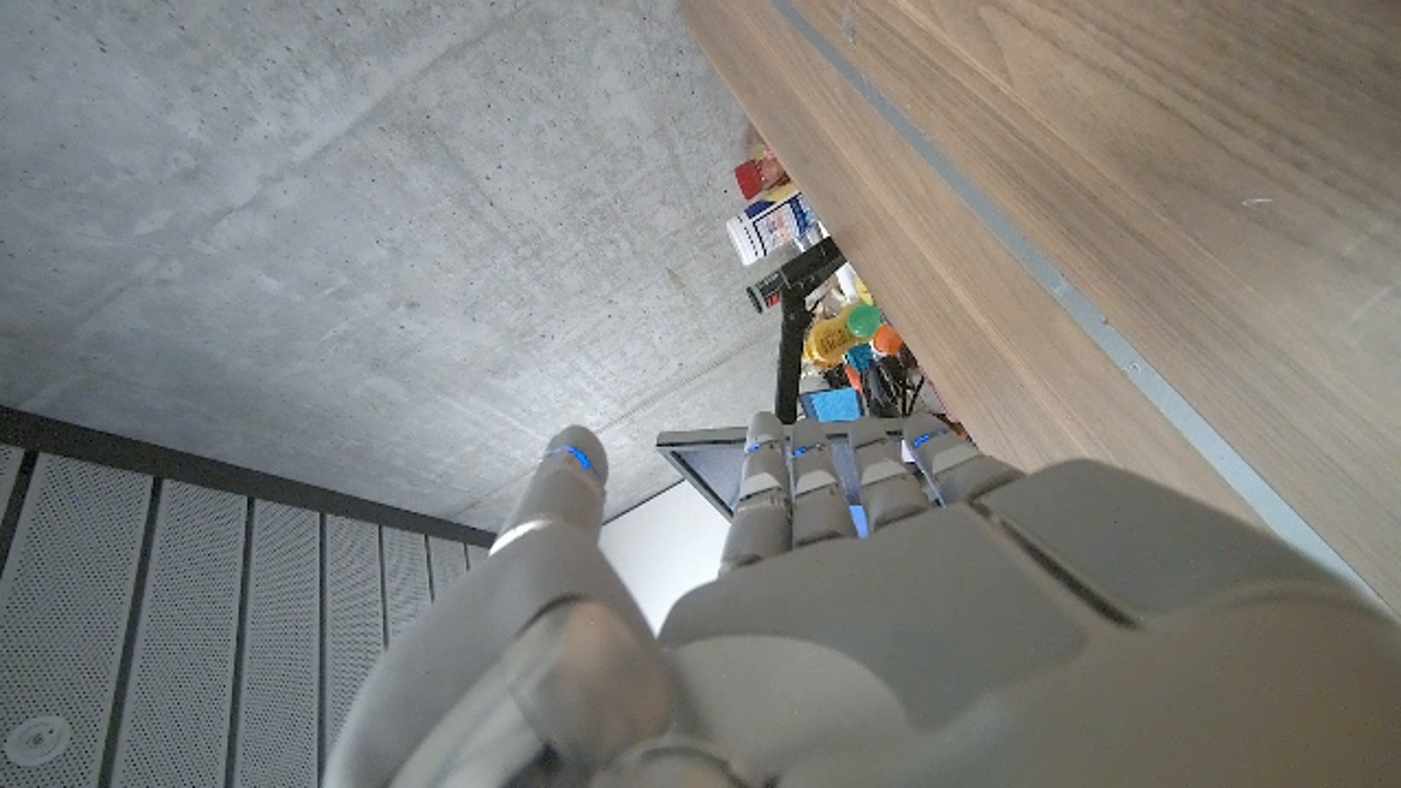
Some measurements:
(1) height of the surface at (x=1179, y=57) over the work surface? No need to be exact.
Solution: Its height is 0in.
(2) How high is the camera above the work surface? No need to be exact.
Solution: The camera is at 7in.
